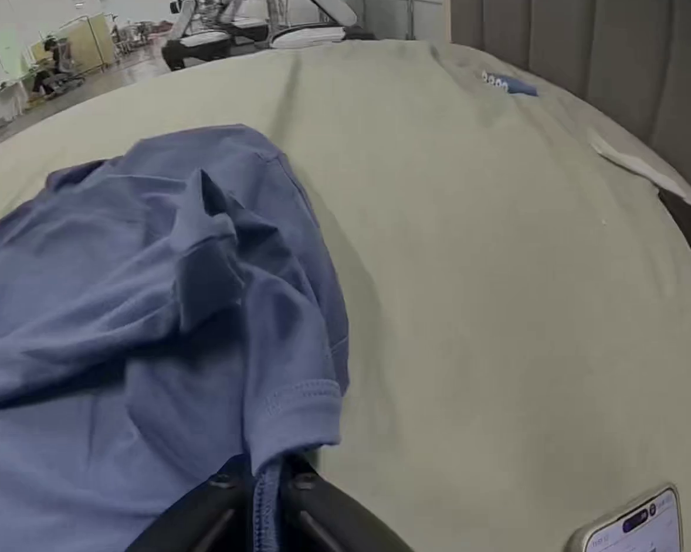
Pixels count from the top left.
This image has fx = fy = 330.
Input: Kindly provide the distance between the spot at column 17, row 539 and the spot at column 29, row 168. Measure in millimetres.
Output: Straight line: 471 mm.
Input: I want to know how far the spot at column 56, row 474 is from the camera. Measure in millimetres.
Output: Roughly 116 mm.
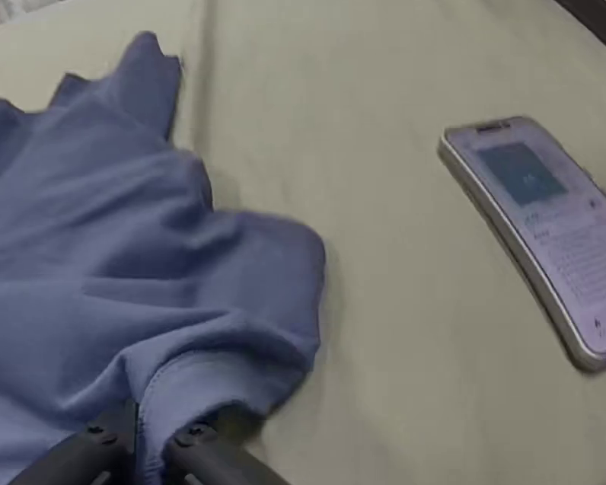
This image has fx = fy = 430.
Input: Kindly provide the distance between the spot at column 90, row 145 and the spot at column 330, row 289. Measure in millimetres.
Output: Straight line: 175 mm.
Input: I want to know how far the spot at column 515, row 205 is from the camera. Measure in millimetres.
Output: Roughly 206 mm.
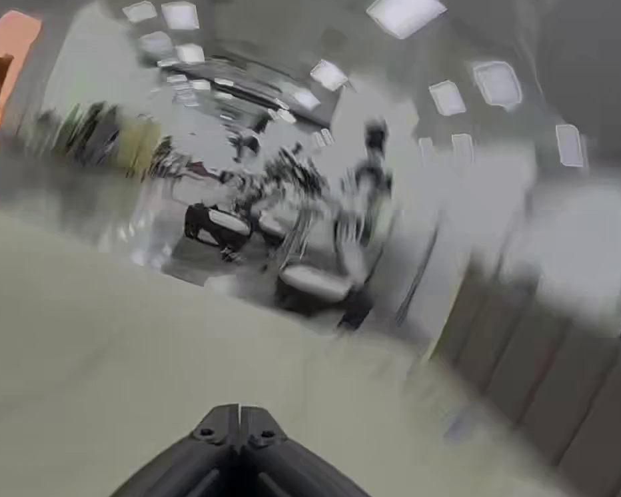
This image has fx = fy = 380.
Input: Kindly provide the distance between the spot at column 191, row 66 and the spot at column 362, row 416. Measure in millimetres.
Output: Straight line: 8732 mm.
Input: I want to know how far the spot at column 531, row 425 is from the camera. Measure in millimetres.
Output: Roughly 707 mm.
